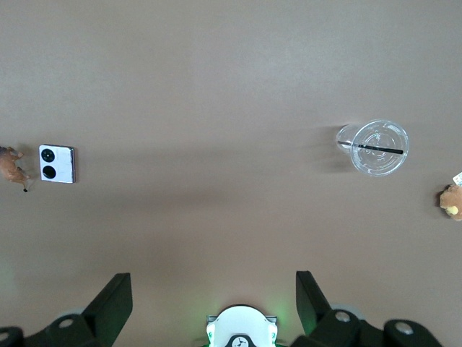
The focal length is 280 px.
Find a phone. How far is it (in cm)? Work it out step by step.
Location: (58, 163)
Edges: (57, 145), (57, 181)
Size in pixels = 181 - 145 = 36 px
Physical size ~ 8.6 cm
Depth = focal length * physical size / size in pixels = 280 * 8.6 / 36 = 66.9 cm
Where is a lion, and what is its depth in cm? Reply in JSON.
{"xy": [11, 166], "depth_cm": 63.7}
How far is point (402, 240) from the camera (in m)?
0.663
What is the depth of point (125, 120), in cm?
62.2
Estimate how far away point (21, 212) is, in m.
0.694
